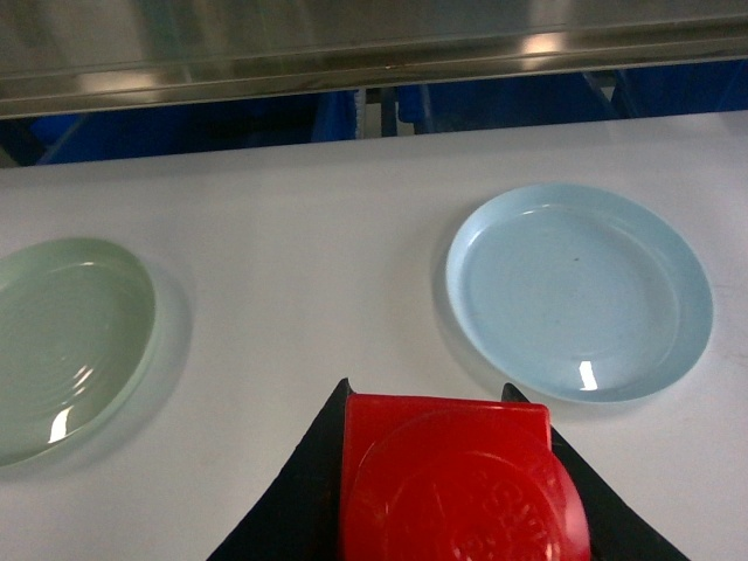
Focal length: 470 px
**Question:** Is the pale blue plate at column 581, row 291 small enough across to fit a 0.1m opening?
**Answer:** nope

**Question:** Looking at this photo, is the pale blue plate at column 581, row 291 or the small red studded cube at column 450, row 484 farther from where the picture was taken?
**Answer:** the pale blue plate

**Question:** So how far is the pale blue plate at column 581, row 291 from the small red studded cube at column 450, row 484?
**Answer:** 0.320m

